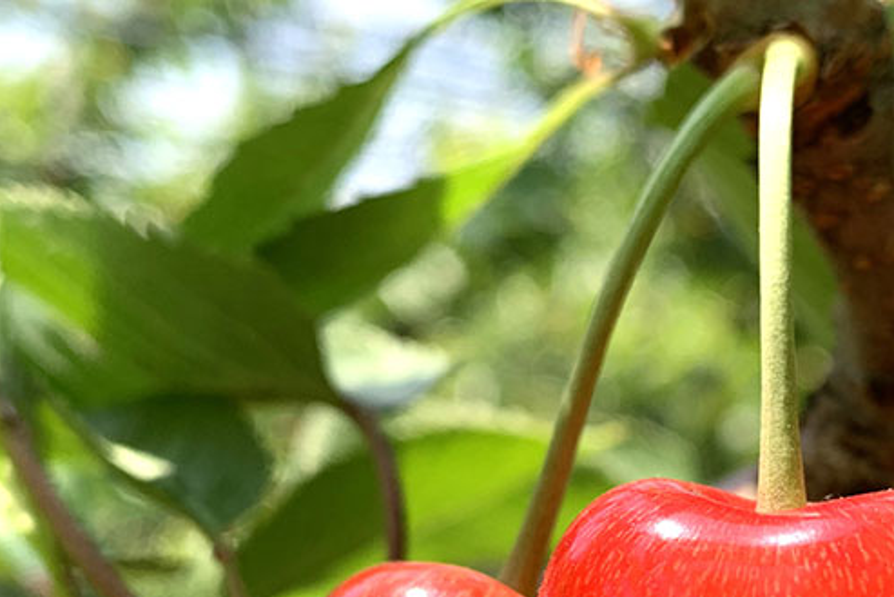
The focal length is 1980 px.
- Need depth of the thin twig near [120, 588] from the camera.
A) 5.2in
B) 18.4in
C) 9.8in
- A)
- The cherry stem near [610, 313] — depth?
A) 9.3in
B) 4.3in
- B)
